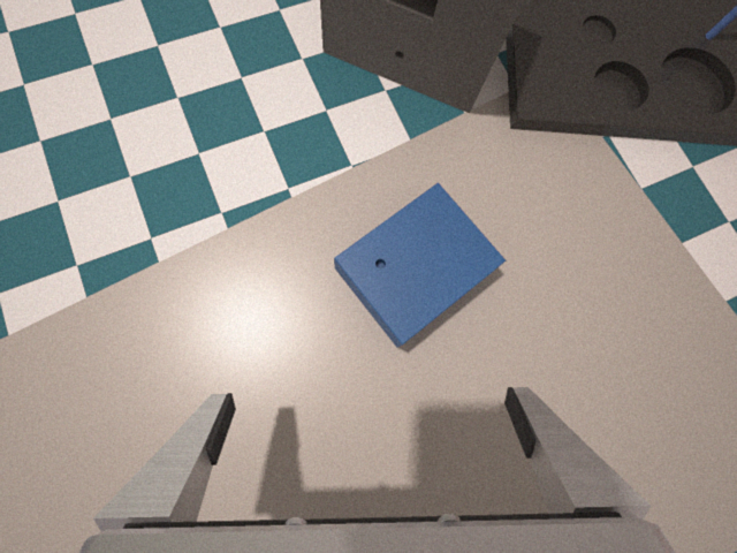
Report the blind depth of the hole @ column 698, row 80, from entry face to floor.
about 0.8 centimetres
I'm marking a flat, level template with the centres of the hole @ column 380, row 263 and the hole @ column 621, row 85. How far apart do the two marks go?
about 18.2 centimetres
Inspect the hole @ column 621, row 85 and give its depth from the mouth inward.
about 0.7 centimetres
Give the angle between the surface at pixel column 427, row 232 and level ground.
about 0°
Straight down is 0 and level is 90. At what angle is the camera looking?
about 14°
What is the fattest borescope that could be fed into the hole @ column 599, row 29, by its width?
about 2.1 centimetres
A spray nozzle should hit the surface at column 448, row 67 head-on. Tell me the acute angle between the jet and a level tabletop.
about 0°
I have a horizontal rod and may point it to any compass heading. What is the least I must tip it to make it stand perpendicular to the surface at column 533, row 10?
about 90°
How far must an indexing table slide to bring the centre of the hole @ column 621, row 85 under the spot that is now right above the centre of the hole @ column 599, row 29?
about 3.9 centimetres
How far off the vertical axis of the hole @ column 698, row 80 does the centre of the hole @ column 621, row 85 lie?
about 4.9 centimetres
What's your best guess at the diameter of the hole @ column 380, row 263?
about 0.5 centimetres
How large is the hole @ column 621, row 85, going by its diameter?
about 3.3 centimetres
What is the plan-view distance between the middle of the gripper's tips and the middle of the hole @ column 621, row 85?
about 22.9 centimetres
